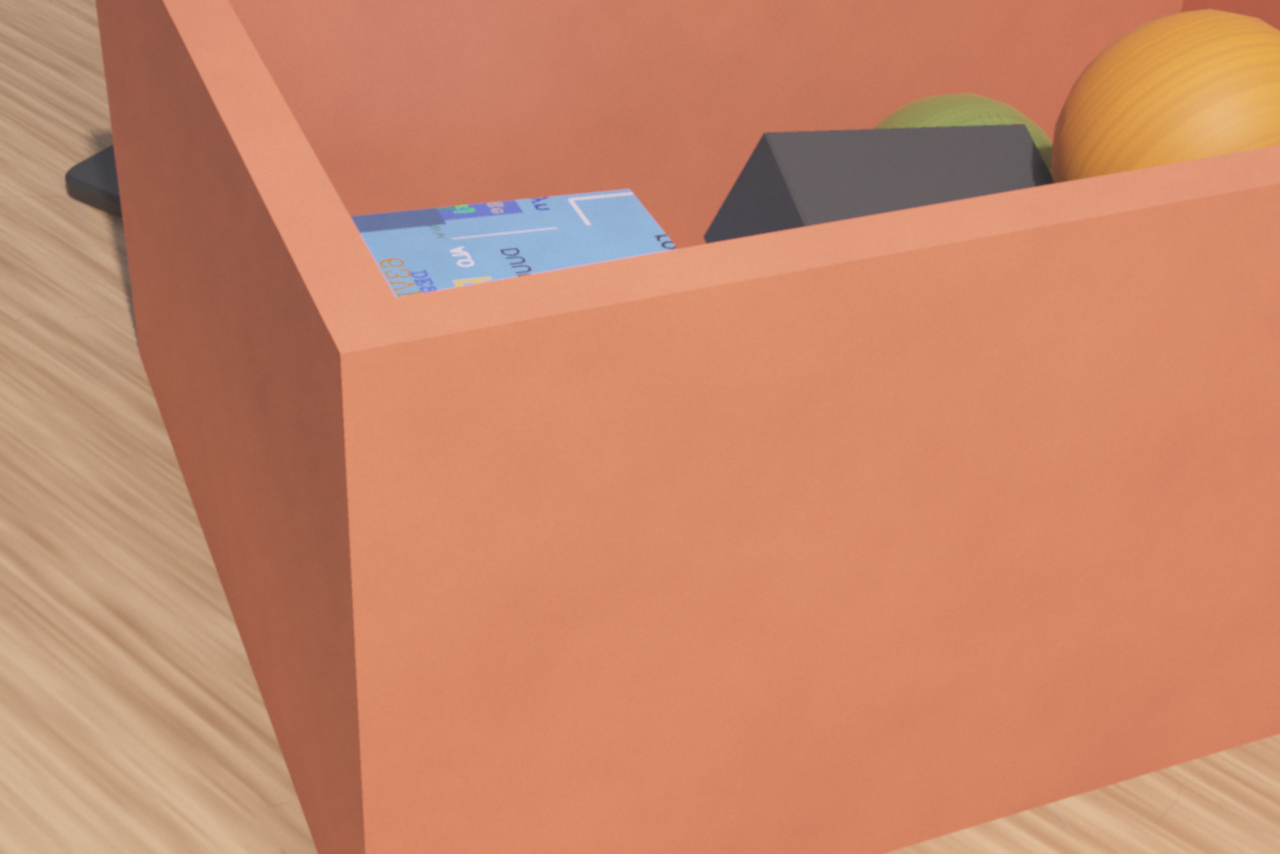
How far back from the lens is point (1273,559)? 44.2 cm
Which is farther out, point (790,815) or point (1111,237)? point (790,815)
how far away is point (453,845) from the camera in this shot 38.7 cm
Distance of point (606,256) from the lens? 54.1 cm
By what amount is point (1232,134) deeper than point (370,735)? 11.0 cm
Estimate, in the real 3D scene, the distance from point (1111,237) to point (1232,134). 12.8 cm
